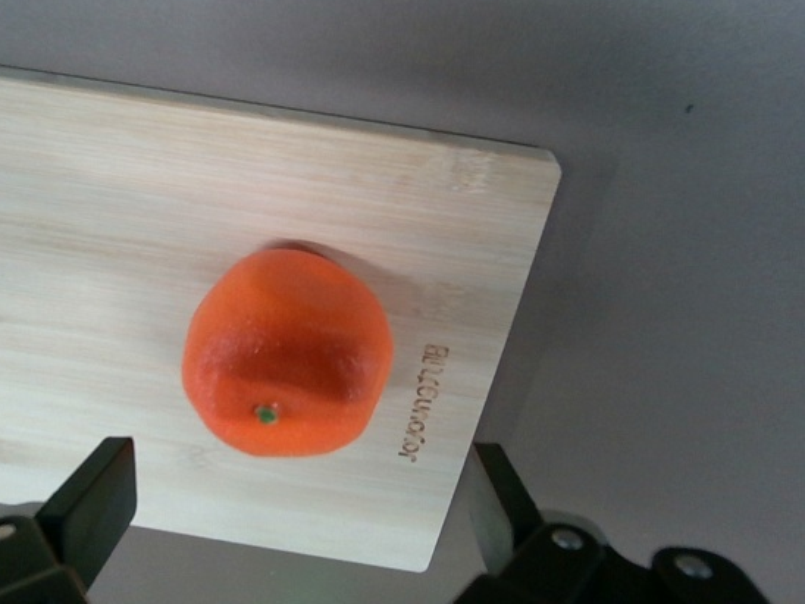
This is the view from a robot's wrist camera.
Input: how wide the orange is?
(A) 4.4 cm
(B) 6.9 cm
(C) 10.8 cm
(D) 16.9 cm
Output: B
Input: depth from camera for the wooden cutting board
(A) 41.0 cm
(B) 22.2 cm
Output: B
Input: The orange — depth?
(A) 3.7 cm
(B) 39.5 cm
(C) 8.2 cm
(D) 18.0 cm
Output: D
